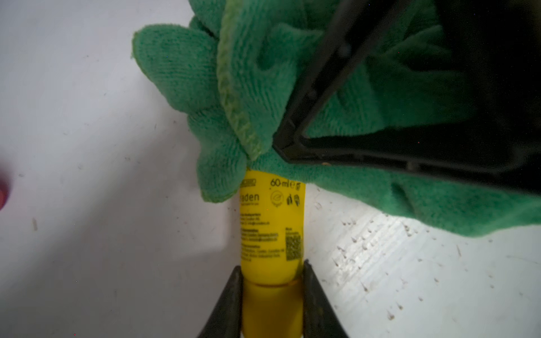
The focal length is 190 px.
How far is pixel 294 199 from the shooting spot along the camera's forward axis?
89mm

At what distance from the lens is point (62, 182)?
0.384ft

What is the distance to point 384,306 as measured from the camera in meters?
0.10

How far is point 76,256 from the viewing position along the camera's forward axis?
112mm

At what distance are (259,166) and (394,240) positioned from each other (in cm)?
7.9

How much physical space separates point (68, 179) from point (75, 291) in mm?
62

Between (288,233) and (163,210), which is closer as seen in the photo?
(288,233)

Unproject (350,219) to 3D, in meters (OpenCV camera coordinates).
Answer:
(0.043, 0.027, 0.101)

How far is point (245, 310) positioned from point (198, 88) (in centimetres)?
8.9

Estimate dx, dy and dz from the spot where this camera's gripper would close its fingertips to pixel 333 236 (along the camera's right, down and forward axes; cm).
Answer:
(3.4, -1.5, 0.6)

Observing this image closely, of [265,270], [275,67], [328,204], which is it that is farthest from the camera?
[328,204]

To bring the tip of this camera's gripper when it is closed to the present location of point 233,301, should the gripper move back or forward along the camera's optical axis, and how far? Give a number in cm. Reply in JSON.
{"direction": "back", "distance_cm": 2.2}

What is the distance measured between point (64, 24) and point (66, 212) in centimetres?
11.9

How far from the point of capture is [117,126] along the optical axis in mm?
118

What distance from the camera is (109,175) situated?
11.5 centimetres

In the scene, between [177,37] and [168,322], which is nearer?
[177,37]

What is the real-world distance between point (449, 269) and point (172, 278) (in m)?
0.14

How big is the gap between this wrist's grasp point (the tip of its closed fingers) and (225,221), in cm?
3.5

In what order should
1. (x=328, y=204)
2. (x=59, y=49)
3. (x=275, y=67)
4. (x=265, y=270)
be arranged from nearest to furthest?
(x=275, y=67)
(x=265, y=270)
(x=328, y=204)
(x=59, y=49)

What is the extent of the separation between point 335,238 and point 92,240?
141mm

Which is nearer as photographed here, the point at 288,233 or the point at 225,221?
the point at 288,233

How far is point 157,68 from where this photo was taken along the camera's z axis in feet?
0.21

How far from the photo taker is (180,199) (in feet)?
0.36

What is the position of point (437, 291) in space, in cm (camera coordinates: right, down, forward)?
(8.3, 5.8, 9.4)

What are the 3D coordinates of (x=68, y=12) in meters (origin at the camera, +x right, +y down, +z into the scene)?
(-0.138, -0.099, 0.129)

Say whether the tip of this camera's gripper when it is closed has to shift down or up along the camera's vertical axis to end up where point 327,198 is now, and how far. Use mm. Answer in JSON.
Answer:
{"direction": "up", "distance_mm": 34}

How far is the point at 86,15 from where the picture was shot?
12.8 centimetres
